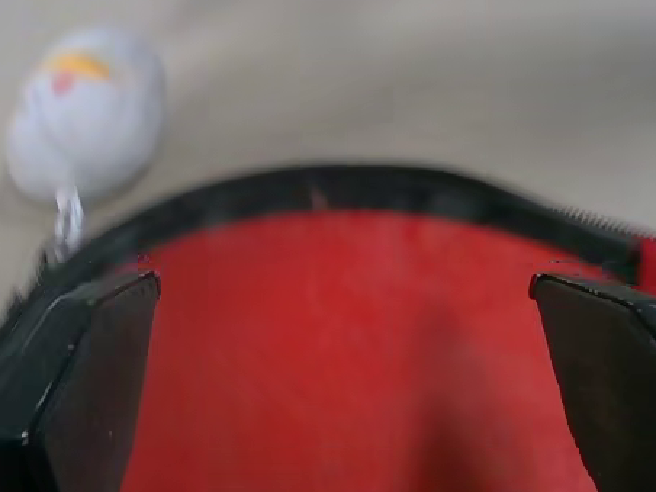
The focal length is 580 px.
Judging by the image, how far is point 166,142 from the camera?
21.4 cm

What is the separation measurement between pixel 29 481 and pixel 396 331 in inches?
3.56

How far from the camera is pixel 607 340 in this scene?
0.268ft

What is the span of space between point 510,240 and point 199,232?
88 millimetres

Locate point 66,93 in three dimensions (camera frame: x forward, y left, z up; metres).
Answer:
(0.198, 0.093, 0.054)

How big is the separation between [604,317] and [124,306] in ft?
0.23

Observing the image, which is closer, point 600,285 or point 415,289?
point 600,285

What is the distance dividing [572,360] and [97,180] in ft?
0.55

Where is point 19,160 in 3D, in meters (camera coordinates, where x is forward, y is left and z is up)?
(0.198, 0.111, 0.031)

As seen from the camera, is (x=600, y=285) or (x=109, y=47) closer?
(x=600, y=285)

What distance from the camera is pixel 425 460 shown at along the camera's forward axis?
108 millimetres

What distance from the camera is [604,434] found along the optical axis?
0.268 ft

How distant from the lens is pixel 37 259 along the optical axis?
0.18 metres

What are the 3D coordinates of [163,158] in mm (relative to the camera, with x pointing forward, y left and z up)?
(209, 61, 32)

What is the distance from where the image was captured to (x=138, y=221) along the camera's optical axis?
17.7 cm

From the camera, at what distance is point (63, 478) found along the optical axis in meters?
0.06

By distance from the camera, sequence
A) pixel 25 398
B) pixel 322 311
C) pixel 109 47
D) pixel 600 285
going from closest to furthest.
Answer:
1. pixel 25 398
2. pixel 600 285
3. pixel 322 311
4. pixel 109 47

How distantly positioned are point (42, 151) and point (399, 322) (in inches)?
5.59

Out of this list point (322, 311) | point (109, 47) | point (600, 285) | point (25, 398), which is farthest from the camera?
point (109, 47)

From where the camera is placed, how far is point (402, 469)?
108mm

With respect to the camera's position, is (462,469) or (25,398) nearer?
(25,398)

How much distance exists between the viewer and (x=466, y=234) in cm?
15.6
